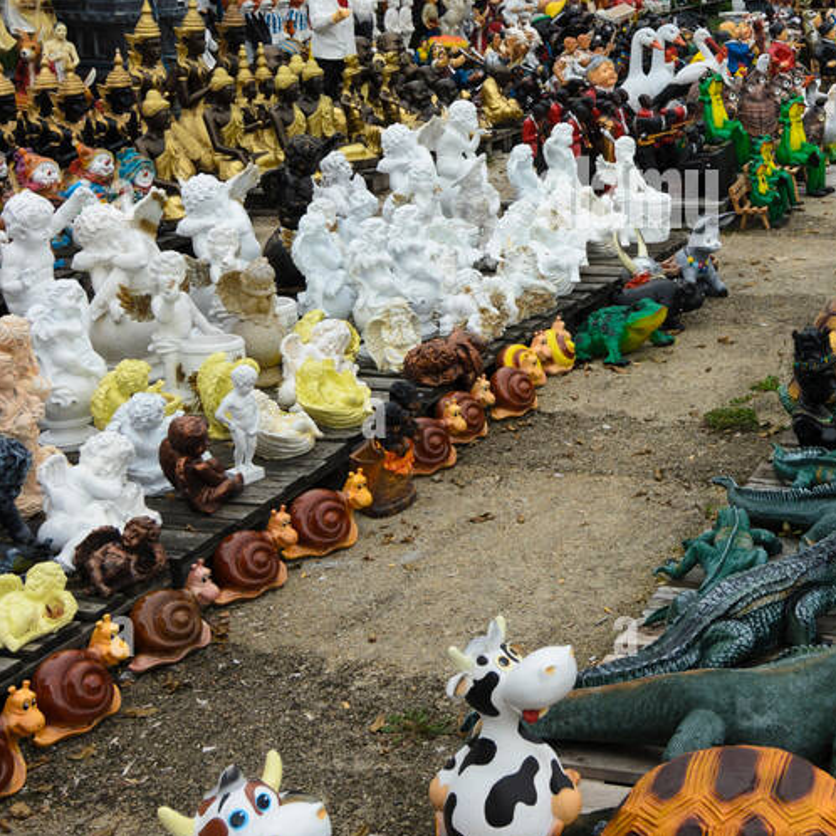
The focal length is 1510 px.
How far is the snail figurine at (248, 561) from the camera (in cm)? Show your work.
Edges: (212, 574), (281, 551)
True span ≈ 26.3 cm
Span in the image = sqrt((281 - 212)^2 + (574 - 551)^2) = 73 px
Distance from the camera = focal length * true span / span in the image = 1510 * 26.3 / 73 = 544.0 cm
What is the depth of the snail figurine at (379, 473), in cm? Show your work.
Edges: (377, 439), (377, 517)
True span ≈ 32.1 cm
Span in the image = 517 - 439 = 78 px
Distance from the camera = focal length * true span / span in the image = 1510 * 32.1 / 78 = 621.4 cm
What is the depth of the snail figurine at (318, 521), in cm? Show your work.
Edges: (269, 538), (352, 508)
True span ≈ 33.7 cm
Span in the image = sqrt((352 - 269)^2 + (538 - 508)^2) = 88 px
Distance from the camera = focal length * true span / span in the image = 1510 * 33.7 / 88 = 578.3 cm
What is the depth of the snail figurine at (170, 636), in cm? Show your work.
Edges: (169, 588), (169, 664)
True span ≈ 25.2 cm
Span in the image = 664 - 588 = 76 px
Distance from the camera = focal length * true span / span in the image = 1510 * 25.2 / 76 = 500.7 cm
